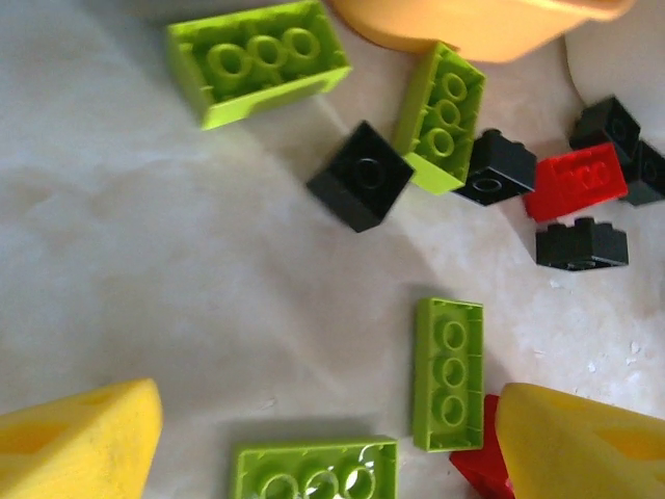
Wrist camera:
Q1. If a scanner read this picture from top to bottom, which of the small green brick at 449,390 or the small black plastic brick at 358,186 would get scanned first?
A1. The small black plastic brick

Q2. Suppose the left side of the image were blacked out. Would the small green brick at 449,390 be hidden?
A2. No

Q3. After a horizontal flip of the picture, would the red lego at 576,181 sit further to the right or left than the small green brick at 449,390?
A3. Left

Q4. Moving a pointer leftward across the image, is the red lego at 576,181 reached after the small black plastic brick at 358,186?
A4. No

